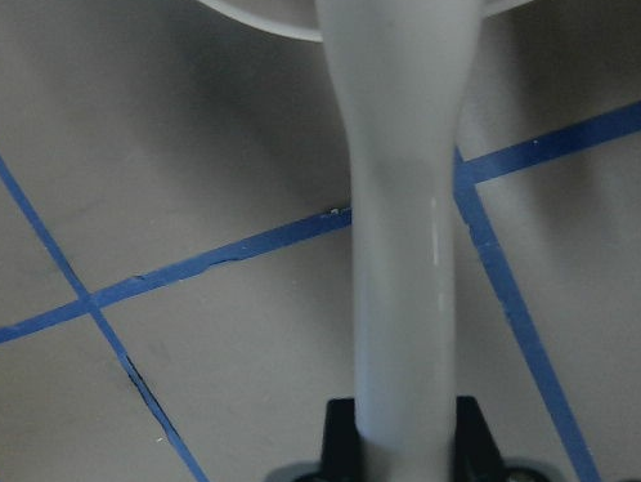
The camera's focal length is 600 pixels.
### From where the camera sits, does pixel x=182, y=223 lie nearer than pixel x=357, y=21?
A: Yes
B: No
B

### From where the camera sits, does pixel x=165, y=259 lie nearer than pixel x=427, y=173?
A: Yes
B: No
B

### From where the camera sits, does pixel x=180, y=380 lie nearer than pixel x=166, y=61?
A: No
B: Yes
A

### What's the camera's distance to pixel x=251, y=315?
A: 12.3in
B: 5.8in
A

